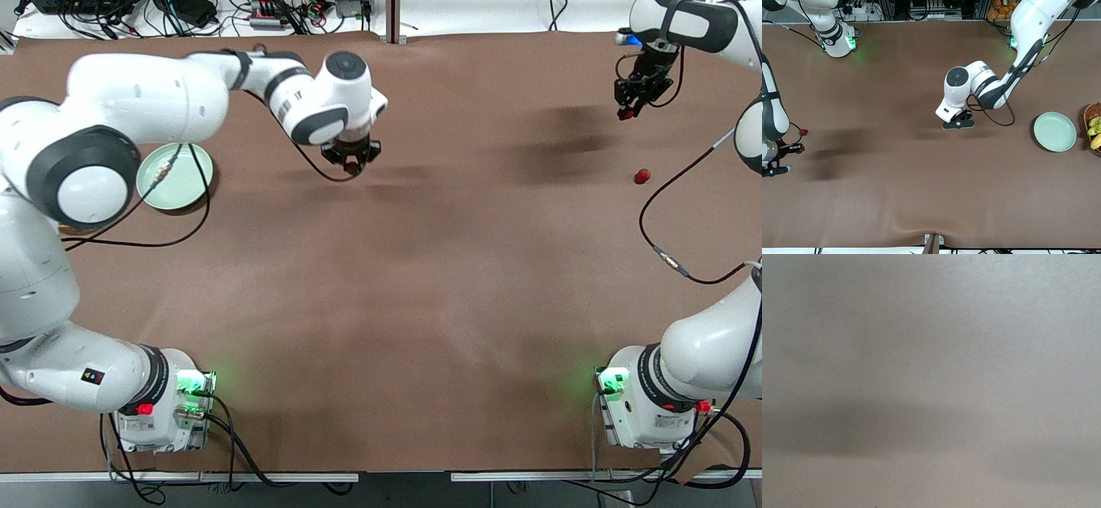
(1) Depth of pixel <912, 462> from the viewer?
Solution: I'd estimate 0.268 metres.
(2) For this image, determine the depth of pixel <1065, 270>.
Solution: I'd estimate 0.231 metres.
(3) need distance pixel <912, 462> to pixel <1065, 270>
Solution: About 0.163 metres, straight-line.
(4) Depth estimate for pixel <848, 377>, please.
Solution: Pixel <848, 377> sits about 0.248 metres away.
